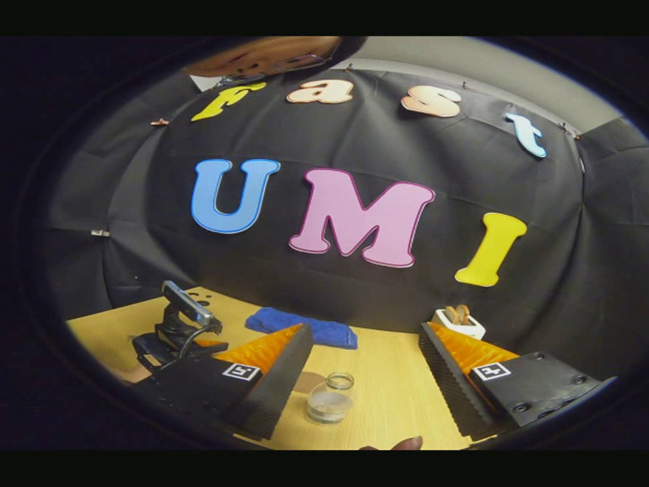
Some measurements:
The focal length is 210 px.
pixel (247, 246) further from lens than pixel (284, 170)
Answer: Yes
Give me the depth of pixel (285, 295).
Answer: About 72.1 centimetres
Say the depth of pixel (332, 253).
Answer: About 64.0 centimetres
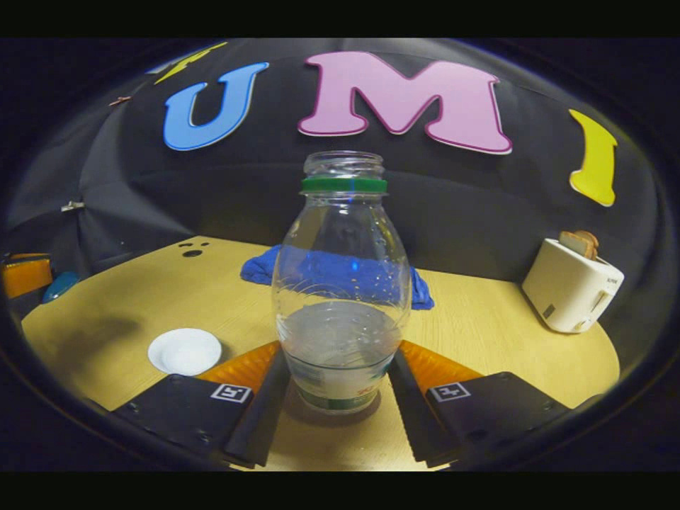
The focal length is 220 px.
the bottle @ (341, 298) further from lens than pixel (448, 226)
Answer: No
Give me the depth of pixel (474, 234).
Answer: About 40.5 centimetres
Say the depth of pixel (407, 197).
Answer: About 39.6 centimetres
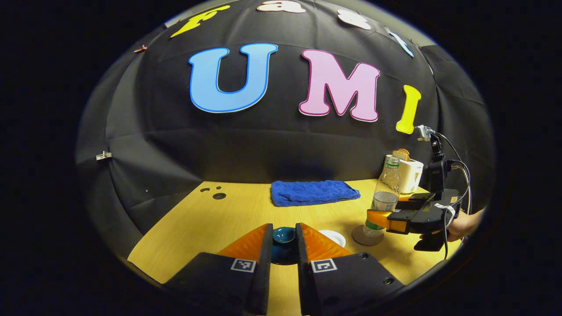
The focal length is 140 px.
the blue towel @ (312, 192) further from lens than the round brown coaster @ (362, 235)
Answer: Yes
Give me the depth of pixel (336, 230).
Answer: About 33.0 centimetres
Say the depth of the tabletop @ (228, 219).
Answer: About 36.1 centimetres
